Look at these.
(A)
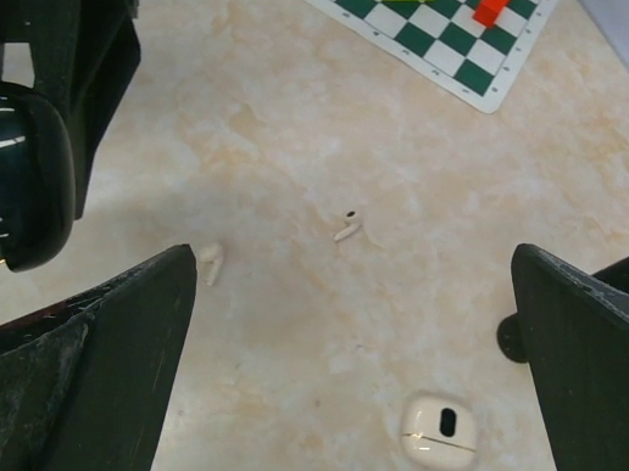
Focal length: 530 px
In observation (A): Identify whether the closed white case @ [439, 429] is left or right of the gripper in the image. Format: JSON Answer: {"estimate": "right"}
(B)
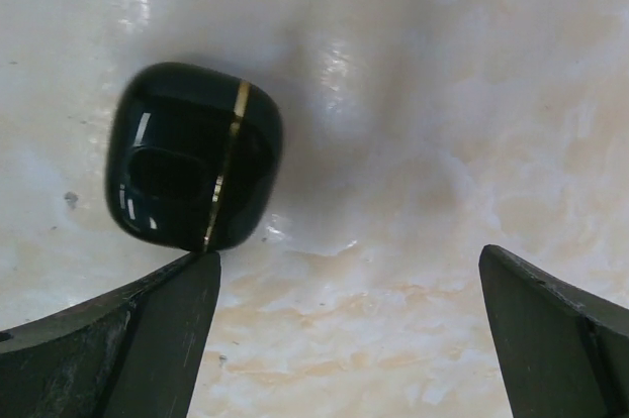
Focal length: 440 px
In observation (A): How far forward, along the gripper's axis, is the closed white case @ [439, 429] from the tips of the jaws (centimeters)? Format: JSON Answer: {"estimate_cm": 2.4}
